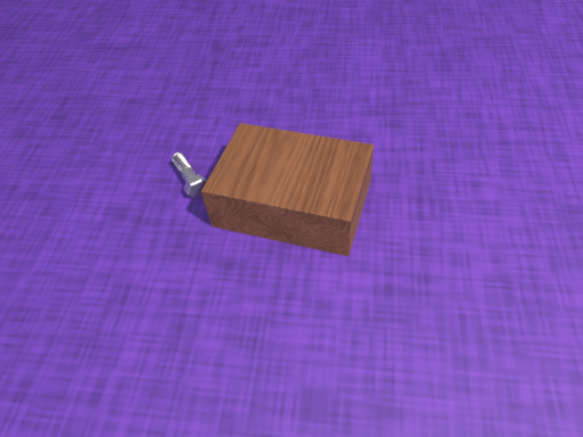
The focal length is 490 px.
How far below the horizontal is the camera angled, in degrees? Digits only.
51

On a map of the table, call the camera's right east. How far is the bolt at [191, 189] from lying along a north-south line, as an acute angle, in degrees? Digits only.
26

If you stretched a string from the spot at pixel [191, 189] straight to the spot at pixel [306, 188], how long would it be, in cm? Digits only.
11.0

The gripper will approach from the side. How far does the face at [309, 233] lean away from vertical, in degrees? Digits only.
0

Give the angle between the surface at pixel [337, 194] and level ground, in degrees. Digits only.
0

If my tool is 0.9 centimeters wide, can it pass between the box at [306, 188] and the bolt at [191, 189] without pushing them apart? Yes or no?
Yes

